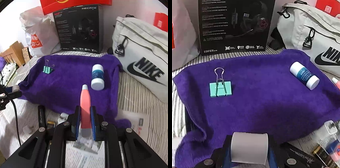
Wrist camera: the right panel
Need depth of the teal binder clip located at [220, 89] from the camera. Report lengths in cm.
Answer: The teal binder clip located at [220, 89] sits about 23.0 cm away.
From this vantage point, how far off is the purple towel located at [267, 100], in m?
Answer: 0.241 m.
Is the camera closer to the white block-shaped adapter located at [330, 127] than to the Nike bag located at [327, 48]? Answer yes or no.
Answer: Yes.
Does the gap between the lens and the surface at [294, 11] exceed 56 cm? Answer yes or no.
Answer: No.
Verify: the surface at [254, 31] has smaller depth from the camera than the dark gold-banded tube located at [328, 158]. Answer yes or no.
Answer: No.
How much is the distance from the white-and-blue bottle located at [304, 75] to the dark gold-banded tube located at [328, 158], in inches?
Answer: It's about 7.6 in.
